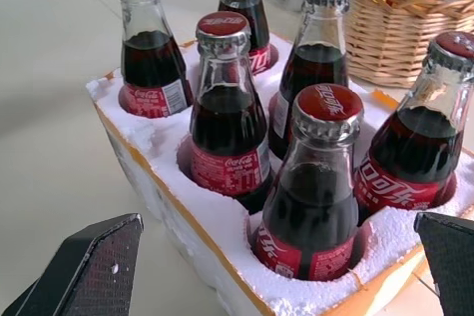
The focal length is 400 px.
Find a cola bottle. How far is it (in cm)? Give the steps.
Position in the image: (305, 236)
Edges: (295, 277), (343, 86)
Size in the image = √((343 - 295)² + (277 - 86)²) = 197 px
Real size ≈ 9.1 cm
Distance from the camera = focal length · real size / size in the image = 400 · 9.1 / 197 = 18.5 cm
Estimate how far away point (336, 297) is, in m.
0.180
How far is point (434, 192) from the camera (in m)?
0.201
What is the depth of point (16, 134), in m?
0.434
